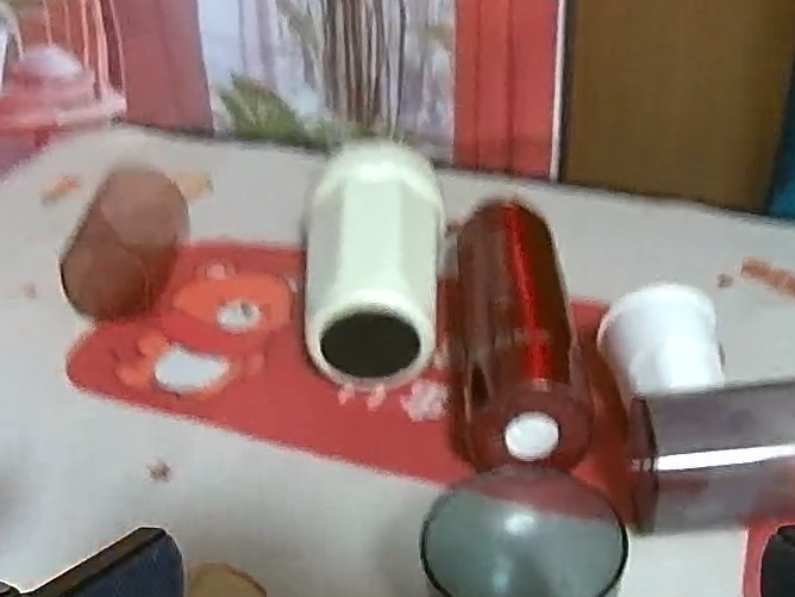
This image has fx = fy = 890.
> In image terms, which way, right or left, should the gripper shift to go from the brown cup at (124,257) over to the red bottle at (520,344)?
right
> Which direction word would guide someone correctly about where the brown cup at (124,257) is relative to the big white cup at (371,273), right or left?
left
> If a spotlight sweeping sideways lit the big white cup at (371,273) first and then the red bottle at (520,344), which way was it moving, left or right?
right
